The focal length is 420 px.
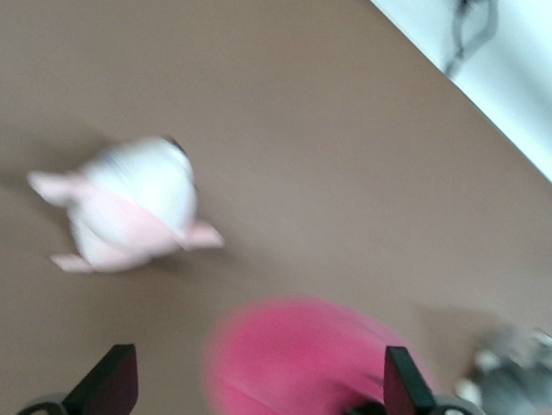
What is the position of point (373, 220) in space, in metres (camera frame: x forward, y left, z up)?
(0.681, -0.160, -0.021)

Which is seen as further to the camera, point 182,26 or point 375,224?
point 375,224

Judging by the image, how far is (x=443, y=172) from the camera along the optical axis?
2.415 ft

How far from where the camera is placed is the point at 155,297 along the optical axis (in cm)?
54.4

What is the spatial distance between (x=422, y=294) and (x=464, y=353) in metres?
0.181

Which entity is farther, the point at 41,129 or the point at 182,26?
the point at 182,26

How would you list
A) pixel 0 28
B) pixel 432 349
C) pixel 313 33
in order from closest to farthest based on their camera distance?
pixel 0 28
pixel 313 33
pixel 432 349

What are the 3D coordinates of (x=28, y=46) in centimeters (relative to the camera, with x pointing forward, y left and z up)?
(46.1, 26.9, 17.5)

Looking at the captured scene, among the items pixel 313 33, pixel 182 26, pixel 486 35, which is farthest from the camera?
pixel 486 35

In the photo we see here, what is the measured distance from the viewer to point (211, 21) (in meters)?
0.541

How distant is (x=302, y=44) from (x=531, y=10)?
356 millimetres

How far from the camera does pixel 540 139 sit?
847 millimetres

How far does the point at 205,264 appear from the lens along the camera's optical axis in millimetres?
568

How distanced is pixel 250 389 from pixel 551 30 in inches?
28.69

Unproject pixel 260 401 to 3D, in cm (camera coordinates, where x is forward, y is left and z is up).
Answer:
(22.0, 0.8, -10.2)

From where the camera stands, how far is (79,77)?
48.4 cm

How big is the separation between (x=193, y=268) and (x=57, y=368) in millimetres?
197

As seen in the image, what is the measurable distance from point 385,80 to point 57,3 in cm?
46.1

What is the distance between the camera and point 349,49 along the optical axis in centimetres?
63.1

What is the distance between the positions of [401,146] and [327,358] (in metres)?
0.531

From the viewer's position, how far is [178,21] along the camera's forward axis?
1.718 ft

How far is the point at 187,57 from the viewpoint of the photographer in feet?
1.748

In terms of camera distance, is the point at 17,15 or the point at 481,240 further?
the point at 481,240
